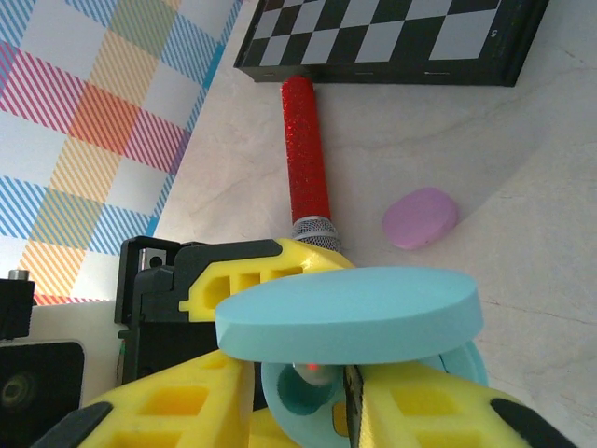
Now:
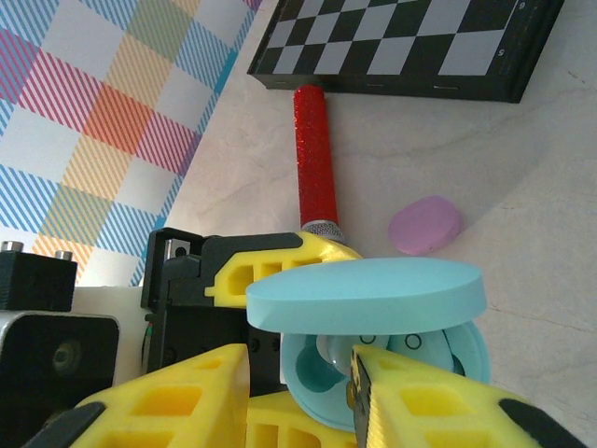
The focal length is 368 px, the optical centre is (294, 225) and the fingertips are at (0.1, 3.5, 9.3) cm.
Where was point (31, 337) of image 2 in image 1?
out of view
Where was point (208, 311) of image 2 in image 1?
[185, 325]
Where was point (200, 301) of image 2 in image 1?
[174, 317]
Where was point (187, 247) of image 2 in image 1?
[162, 256]
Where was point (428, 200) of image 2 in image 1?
[423, 191]
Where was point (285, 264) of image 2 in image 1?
[264, 275]
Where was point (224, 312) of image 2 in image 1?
[202, 325]
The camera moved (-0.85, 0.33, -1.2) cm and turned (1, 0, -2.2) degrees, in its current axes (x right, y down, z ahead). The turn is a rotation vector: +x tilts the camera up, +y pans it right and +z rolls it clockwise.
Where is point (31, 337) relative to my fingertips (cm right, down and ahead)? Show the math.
Same point in image 1: out of view, so can't triangulate
Estimated depth: about 8.9 cm
Right of the camera = (x - centre x) * depth / focal length = (31 - 294) * 8.9 / 368 = -6.4 cm
Down from the camera = (y - centre y) * depth / focal length = (337 - 225) * 8.9 / 368 = 2.7 cm
From the fingertips = (right, down, depth) - fingertips = (-6.4, 2.7, 8.9) - (0.1, 3.5, 9.3) = (-6.5, -0.8, -0.4) cm
If I closed now, would that point be between the fingertips? no
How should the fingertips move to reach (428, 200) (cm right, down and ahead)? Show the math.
Same point in image 1: (423, 191)
Lens distortion: small
Corrected for the turn = (423, 191) rotated by (-1, 0, 2.2) degrees = (424, 202)
Disparity in x = 424 - 428 = -4 px, too small to triangulate
Estimated depth: about 30.8 cm
Right of the camera = (x - centre x) * depth / focal length = (428 - 294) * 30.8 / 368 = 11.2 cm
Down from the camera = (y - centre y) * depth / focal length = (200 - 225) * 30.8 / 368 = -2.1 cm
From the fingertips = (right, down, depth) - fingertips = (11.2, -2.1, 30.8) - (0.1, 3.5, 9.3) = (11.1, -5.6, 21.5) cm
If I closed now, would that point be between the fingertips? no
